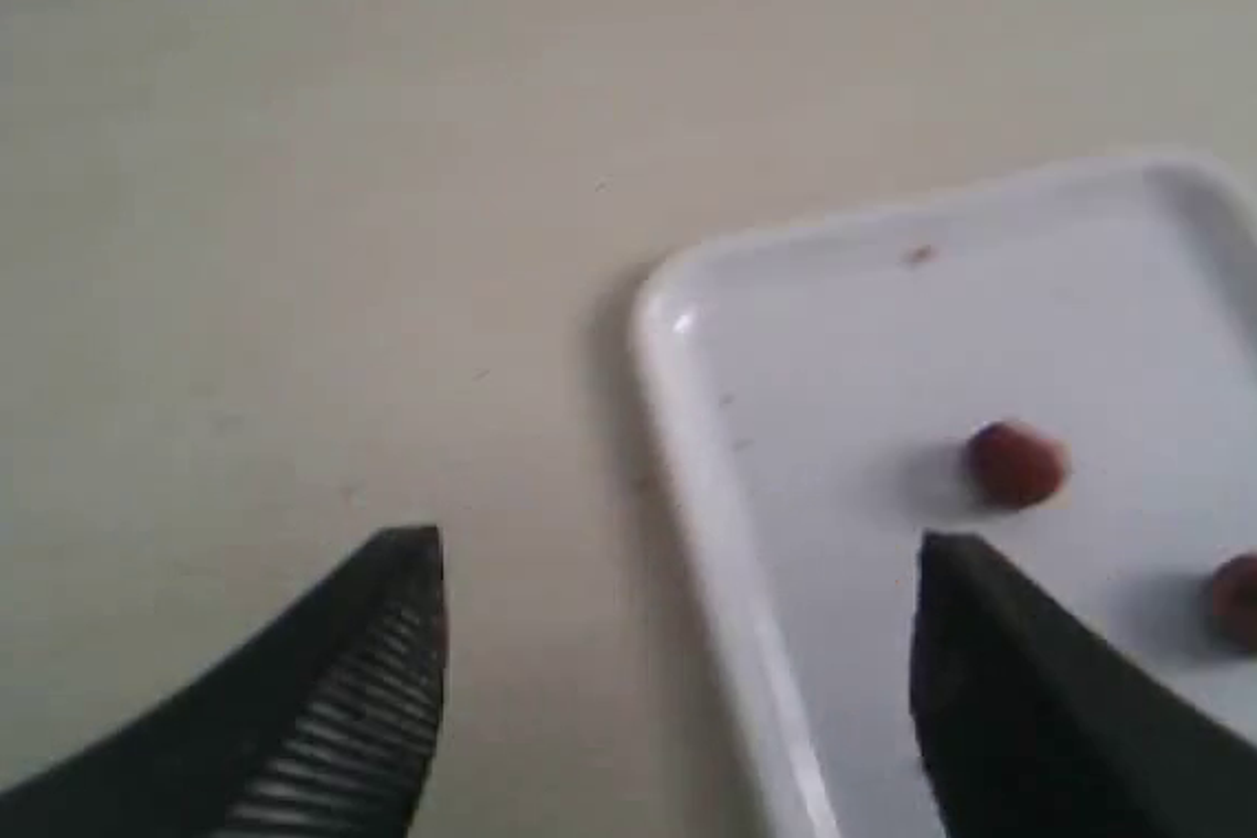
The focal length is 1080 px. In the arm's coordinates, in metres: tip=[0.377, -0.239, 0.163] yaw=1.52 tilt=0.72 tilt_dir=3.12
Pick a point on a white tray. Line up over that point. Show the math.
White tray: at (1116, 303)
Spot straight below the gripper: (701, 681)
Gap right in the image ≈ 0.131 m
Gap up in the image ≈ 0.113 m
Image right, in the arm's axes = (cos(yaw), sin(yaw)) = (cos(1.52), sin(1.52)) = (0.051, 0.999)
Image up, in the arm's axes = (-sin(yaw), cos(yaw)) = (-0.999, 0.051)
Move = gap right · image right + gap up · image up = 0.131 · (0.051, 0.999) + 0.113 · (-0.999, 0.051) = (-0.106, 0.137) m
New position = tip + move = (0.377, -0.239) + (-0.106, 0.137) = (0.271, -0.102) m
Length of the move = √((-0.106)² + 0.137²) = 0.173 m
Lined up already (within 0.02 m)? 0.173 ≥ 0.02, so no
